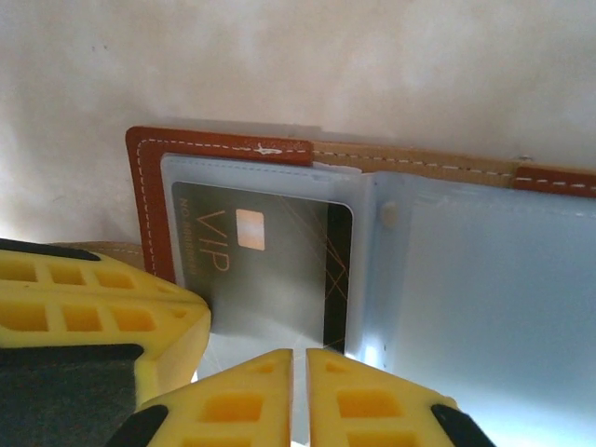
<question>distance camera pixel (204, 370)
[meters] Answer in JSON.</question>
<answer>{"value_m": 0.131}</answer>
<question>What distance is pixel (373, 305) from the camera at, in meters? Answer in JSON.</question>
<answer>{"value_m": 0.095}</answer>
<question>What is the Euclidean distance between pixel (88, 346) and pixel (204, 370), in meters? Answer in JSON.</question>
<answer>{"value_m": 0.063}</answer>
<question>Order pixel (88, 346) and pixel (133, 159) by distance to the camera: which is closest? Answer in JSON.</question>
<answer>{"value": "pixel (88, 346)"}</answer>
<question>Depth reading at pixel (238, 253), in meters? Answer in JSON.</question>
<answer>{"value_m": 0.104}</answer>
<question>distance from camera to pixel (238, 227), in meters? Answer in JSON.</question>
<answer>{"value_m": 0.101}</answer>
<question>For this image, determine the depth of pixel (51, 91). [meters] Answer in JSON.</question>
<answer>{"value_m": 0.117}</answer>
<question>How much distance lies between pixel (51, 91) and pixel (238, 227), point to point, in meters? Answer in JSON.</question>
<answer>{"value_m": 0.079}</answer>
